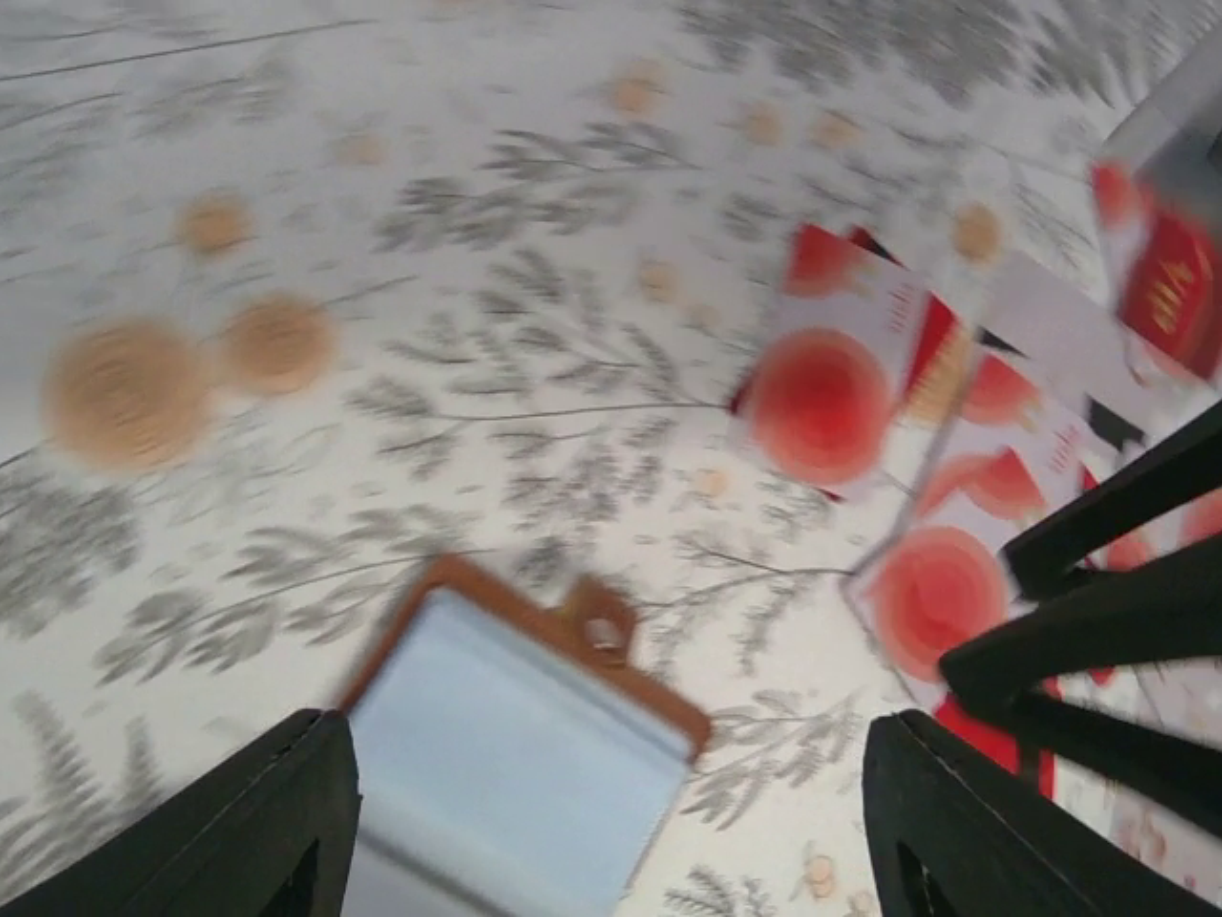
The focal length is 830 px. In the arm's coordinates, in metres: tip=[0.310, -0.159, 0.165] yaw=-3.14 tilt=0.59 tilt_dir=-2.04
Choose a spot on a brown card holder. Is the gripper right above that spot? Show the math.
Brown card holder: at (587, 631)
Going straight down, the gripper lands at: (464, 617)
Error right in the picture ≈ 0.038 m
Error up in the picture ≈ -0.005 m
Picture right, in the arm's axes = (cos(yaw), sin(yaw)) = (cos(-3.14), sin(-3.14)) = (-1.000, -0.002)
Picture up, in the arm's axes = (-sin(yaw), cos(yaw)) = (0.002, -1.000)
Move = error right × picture right + error up × picture up = 0.038 × (-1.000, -0.002) + (-0.005) × (0.002, -1.000) = (-0.038, 0.005) m
Target = tip + move = (0.310, -0.159) + (-0.038, 0.005) = (0.272, -0.154) m
Distance to move = √((-0.038)² + 0.005²) = 0.038 m
Lined up (within 0.02 m)? 0.038 ≥ 0.02, so no
